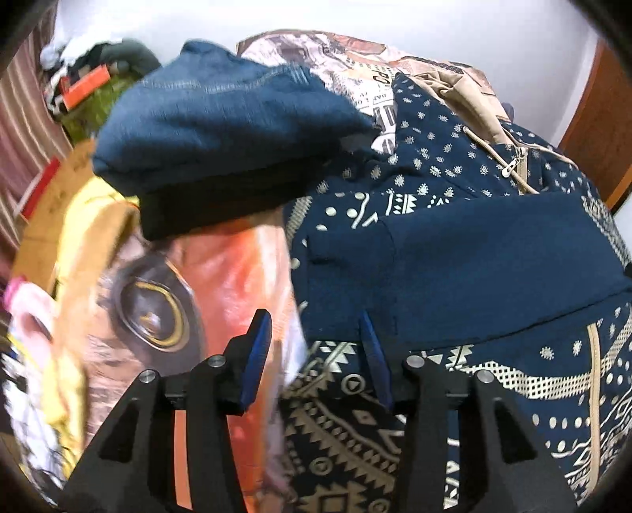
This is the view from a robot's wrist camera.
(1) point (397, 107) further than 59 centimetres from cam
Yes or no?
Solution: no
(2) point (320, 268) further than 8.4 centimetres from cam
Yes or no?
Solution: yes
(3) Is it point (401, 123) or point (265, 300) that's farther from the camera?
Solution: point (401, 123)
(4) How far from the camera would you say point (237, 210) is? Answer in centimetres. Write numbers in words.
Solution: twenty-four centimetres
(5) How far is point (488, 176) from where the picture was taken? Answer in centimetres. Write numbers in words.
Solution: nineteen centimetres
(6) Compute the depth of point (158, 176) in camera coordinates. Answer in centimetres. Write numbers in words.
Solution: sixteen centimetres
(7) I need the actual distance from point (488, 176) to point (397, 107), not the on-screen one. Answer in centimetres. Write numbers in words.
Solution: fourteen centimetres
